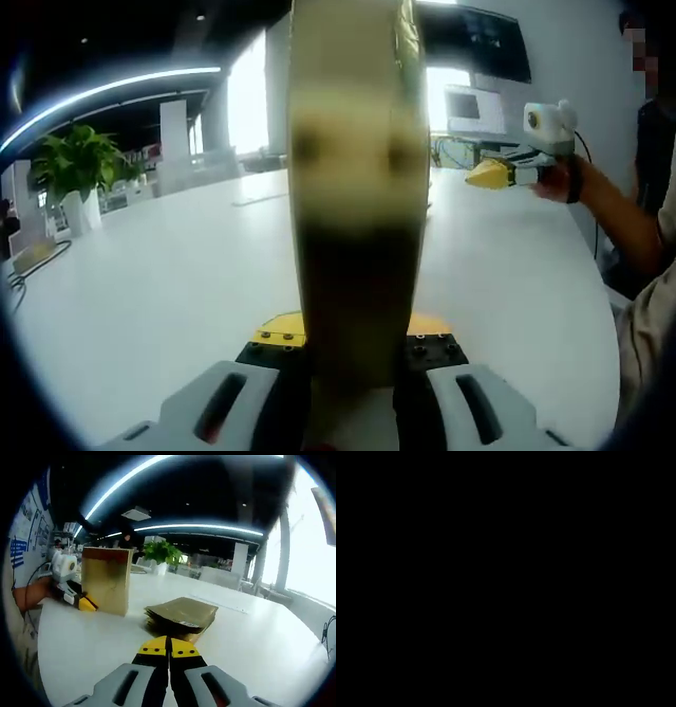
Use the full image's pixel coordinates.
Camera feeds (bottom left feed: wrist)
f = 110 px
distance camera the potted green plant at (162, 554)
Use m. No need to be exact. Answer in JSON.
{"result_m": 0.91}
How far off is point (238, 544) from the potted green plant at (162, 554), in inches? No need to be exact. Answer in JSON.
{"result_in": 192}
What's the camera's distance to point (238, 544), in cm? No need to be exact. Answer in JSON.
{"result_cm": 429}
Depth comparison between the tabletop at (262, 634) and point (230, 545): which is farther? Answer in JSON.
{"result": "point (230, 545)"}
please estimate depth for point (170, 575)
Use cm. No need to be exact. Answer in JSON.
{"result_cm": 117}
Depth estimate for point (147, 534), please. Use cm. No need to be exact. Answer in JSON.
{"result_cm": 573}
